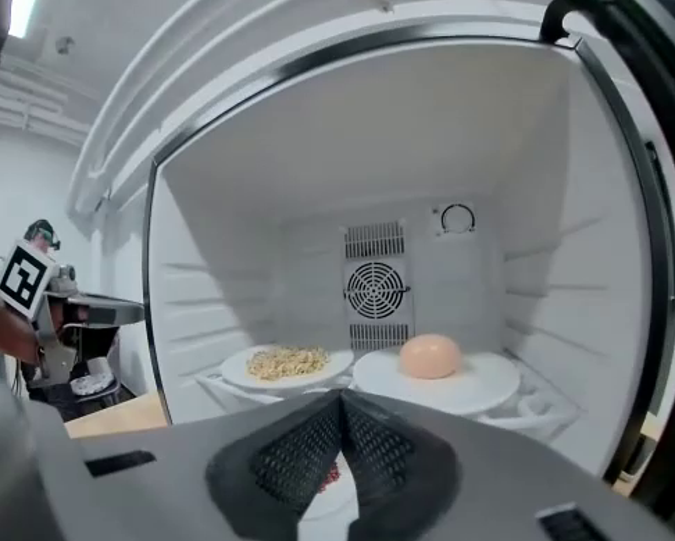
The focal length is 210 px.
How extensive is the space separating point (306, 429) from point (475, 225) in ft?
0.975

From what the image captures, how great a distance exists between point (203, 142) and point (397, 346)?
32.6 cm

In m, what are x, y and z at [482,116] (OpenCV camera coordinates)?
(0.111, -0.122, 0.124)

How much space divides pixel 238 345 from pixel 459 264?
324 mm

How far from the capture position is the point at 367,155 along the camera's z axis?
196mm

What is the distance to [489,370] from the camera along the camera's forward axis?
0.564 ft

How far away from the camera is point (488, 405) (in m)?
0.118

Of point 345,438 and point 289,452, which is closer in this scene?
point 289,452

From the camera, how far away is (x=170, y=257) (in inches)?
7.67

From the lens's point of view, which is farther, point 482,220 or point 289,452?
point 482,220

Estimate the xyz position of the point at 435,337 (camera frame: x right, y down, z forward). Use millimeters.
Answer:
(95, 64, 185)

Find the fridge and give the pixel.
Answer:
[553,207]

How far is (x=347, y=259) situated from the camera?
0.319 metres

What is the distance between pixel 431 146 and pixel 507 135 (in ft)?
0.228

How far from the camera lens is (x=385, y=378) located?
18.2 centimetres

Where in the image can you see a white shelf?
(539, 408)

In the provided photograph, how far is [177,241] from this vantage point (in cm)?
20.2

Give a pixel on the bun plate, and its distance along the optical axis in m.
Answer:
(484, 380), 0.156 m

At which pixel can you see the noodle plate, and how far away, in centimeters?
(236, 372), 20.4 centimeters

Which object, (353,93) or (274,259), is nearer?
(353,93)

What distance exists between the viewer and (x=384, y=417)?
0.070 m
